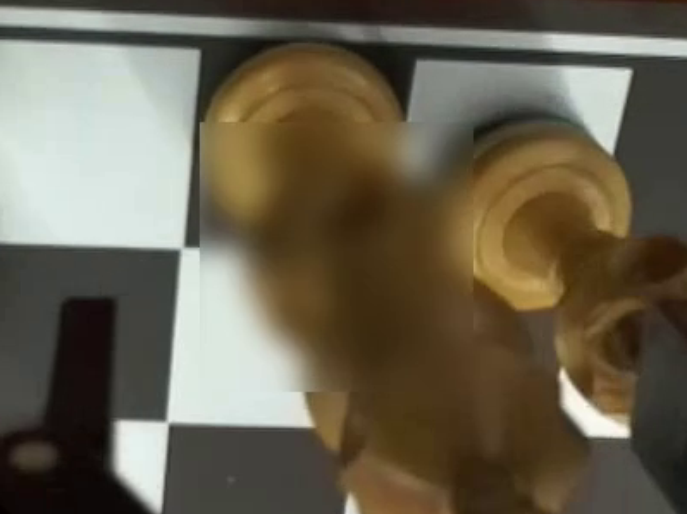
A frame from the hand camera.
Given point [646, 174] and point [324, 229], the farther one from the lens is point [646, 174].
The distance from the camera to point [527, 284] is 0.219 meters.
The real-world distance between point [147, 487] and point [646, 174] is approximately 0.117 meters.
